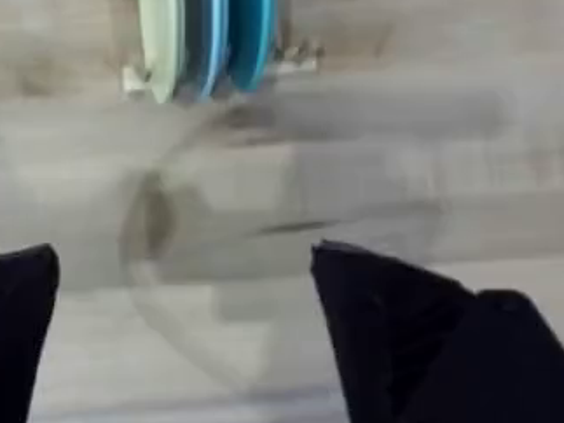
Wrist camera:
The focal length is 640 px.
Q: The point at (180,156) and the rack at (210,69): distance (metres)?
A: 0.10 metres
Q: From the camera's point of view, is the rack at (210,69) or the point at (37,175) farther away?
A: the point at (37,175)
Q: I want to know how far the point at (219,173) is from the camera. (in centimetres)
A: 43 centimetres
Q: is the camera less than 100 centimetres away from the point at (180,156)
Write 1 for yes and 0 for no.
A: 1
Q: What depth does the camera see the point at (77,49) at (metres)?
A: 0.42 metres
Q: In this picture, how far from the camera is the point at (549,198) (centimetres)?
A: 47 centimetres
